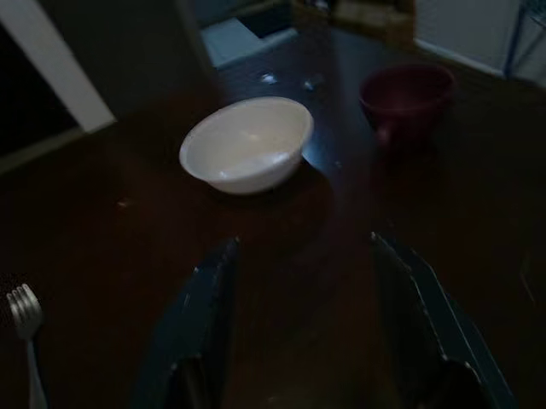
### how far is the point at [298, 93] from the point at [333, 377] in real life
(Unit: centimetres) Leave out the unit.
41.3

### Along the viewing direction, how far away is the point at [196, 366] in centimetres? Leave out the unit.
6.7

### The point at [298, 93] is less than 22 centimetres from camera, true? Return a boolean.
false

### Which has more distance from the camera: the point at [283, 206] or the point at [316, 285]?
point at [283, 206]

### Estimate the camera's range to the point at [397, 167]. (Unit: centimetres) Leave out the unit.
36.8

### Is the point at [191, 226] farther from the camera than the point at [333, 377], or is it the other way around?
point at [191, 226]

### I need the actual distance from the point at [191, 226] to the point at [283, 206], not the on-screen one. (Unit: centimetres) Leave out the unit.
10.1

